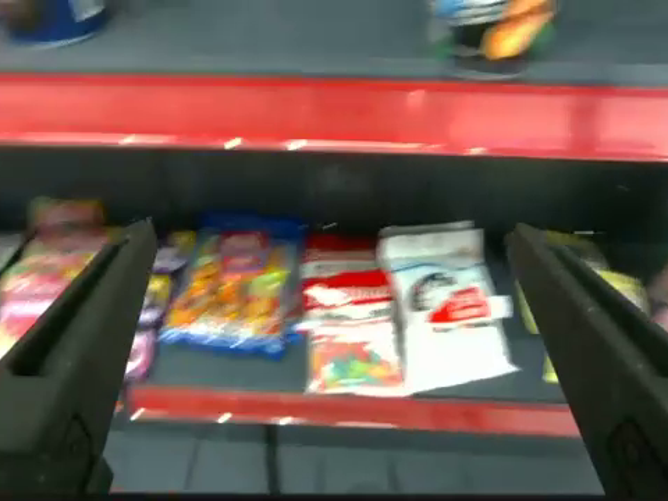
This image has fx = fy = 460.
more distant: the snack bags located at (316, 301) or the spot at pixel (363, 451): The spot at pixel (363, 451)
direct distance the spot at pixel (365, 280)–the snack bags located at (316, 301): 7.3 centimeters
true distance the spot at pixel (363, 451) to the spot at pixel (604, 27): 79.2 centimeters
